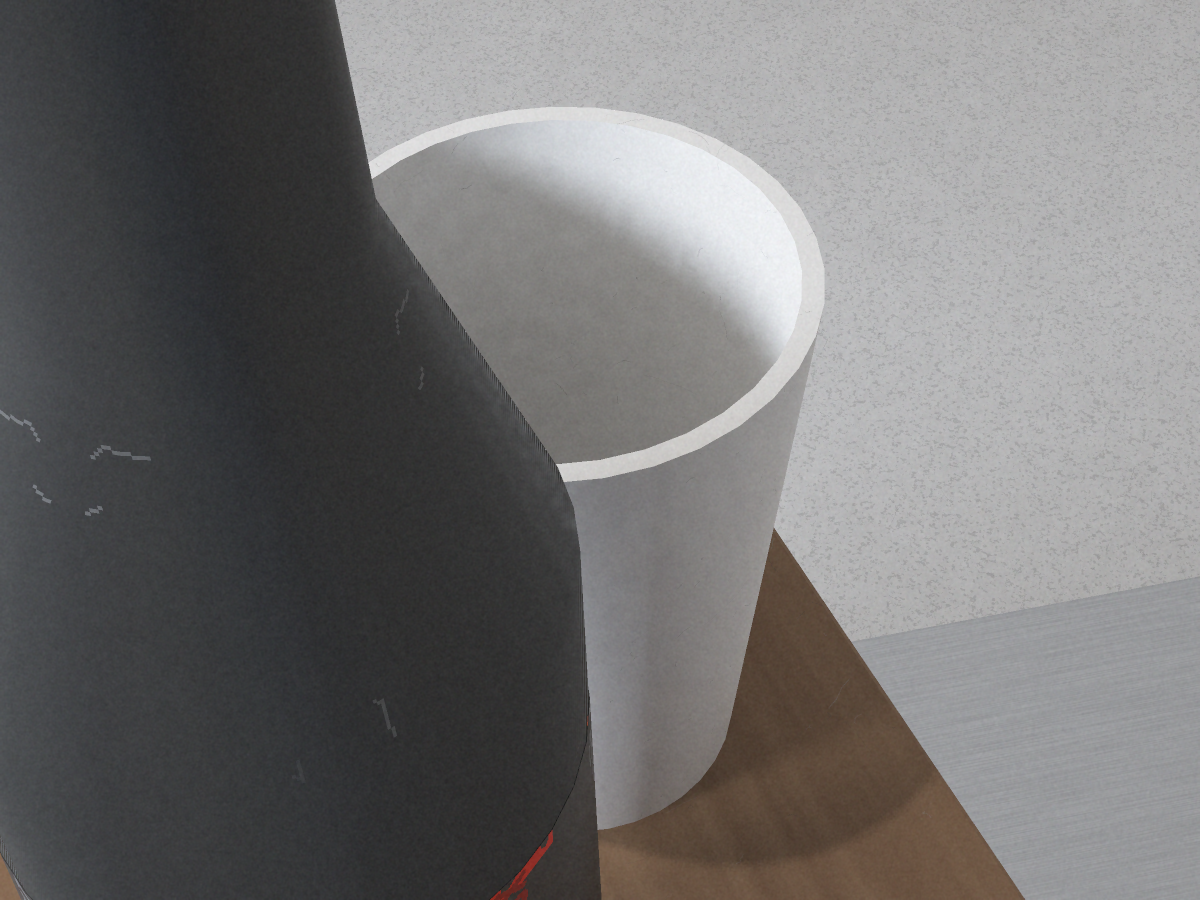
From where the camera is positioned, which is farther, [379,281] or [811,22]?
[811,22]

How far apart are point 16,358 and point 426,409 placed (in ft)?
0.104

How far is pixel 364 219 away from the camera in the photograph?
15.8 centimetres

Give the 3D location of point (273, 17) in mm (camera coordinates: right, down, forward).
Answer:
(-21, -28, 139)

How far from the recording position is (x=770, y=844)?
0.331m

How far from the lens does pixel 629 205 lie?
1.015 ft

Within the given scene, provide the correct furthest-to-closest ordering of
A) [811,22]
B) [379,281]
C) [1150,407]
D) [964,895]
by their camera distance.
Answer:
[811,22] > [1150,407] > [964,895] > [379,281]

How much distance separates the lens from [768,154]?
1649 mm

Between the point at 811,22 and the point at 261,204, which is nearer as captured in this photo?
the point at 261,204

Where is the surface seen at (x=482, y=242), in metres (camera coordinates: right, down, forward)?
(-0.017, -0.031, 0.313)

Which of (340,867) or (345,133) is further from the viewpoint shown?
(340,867)

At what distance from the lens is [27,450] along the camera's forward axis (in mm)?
159

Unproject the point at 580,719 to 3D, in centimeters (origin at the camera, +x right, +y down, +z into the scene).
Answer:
(-0.2, 2.6, 20.2)

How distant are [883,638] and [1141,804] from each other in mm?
82

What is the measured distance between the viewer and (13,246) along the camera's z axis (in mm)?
146

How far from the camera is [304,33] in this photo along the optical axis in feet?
0.468

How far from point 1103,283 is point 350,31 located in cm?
66.1

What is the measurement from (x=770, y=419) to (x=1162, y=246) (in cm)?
136.4

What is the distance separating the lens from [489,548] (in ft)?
0.577

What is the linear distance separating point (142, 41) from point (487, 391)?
0.180 feet

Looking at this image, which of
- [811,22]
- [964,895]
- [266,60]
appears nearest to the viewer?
[266,60]

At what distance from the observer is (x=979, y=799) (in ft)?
1.782

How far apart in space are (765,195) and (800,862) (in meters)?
0.107
